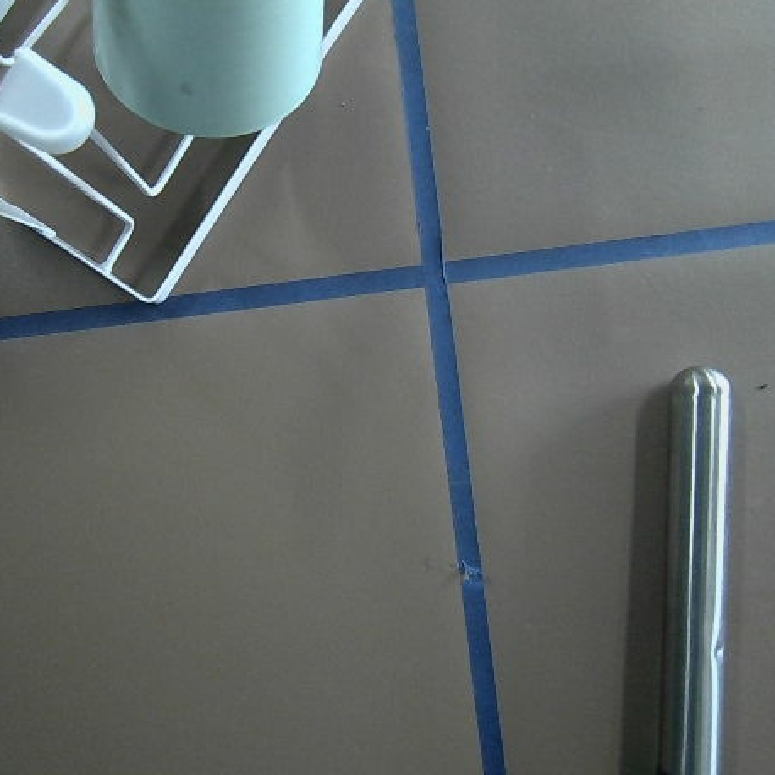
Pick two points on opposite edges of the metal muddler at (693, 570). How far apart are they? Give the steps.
Real size ≈ 2.3 cm
Edge pixels: (669, 570), (726, 572)
Size in pixels = √((726 − 669)² + (572 − 570)²) = 57 px
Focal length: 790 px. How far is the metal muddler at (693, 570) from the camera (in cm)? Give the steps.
Depth = focal length × real size ÷ size in pixels = 790 × 2.3 ÷ 57 = 31.9 cm
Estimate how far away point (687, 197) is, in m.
0.341
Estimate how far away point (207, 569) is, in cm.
35.1
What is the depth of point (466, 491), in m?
0.347
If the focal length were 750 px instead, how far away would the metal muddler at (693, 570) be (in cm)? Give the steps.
Depth = focal length × real size ÷ size in pixels = 750 × 2.3 ÷ 57 = 30.3 cm
